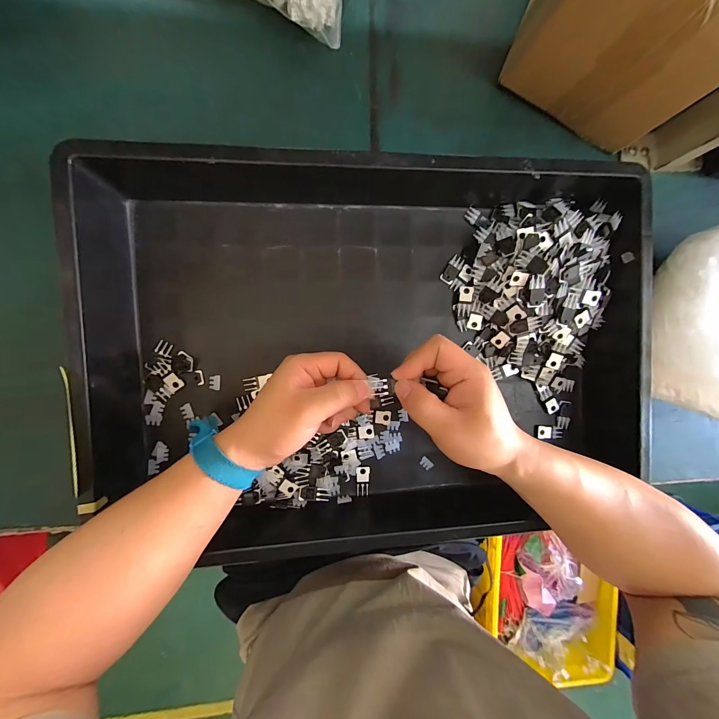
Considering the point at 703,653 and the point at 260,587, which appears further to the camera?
the point at 260,587

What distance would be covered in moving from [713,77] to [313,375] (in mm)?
452

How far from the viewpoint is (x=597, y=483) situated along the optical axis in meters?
0.252

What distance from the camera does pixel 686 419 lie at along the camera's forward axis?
16.10 inches

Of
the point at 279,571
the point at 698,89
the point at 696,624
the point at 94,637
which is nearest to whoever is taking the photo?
the point at 94,637

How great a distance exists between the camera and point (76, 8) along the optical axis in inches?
12.25

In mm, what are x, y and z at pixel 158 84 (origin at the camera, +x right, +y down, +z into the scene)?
(-215, -294, 326)

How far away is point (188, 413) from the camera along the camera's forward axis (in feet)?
1.085

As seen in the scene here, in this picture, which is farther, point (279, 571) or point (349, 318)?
point (279, 571)

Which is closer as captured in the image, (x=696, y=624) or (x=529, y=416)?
(x=696, y=624)

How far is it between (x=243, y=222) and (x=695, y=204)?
1.895 feet

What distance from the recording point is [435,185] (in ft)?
1.559

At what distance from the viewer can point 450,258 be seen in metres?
0.357

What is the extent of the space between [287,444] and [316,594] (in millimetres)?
279

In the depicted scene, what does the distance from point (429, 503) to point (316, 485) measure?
14.1 centimetres

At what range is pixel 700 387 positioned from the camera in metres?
0.317

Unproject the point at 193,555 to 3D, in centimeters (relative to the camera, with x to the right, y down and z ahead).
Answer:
(-13.5, 16.0, 24.8)

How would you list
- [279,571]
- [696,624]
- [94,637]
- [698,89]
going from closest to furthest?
[94,637] < [696,624] < [698,89] < [279,571]

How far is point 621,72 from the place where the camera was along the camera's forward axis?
302 mm

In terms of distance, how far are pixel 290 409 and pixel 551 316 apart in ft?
0.975

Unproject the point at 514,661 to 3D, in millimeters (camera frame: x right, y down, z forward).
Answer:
(132, 257, 260)

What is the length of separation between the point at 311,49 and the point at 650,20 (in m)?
0.317

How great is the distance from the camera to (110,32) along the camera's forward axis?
0.317 metres
